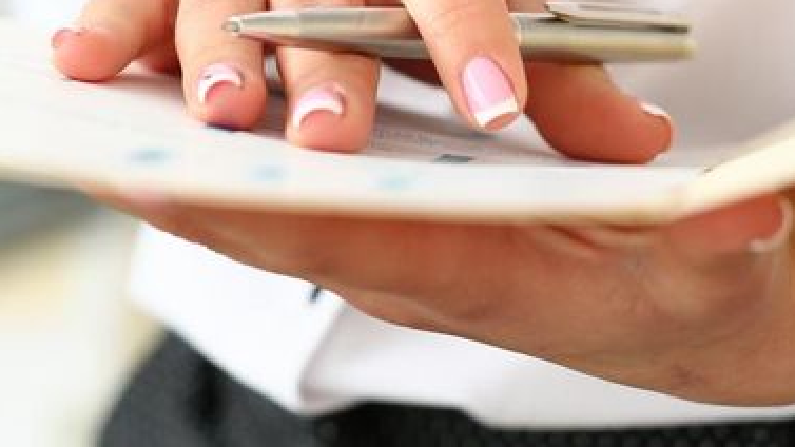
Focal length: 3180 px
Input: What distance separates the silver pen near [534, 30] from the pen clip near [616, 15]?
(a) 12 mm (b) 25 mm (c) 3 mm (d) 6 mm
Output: b
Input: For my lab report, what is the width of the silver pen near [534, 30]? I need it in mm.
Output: 12 mm
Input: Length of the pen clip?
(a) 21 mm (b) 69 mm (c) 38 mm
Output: c
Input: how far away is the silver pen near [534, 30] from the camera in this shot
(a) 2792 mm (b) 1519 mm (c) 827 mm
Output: c
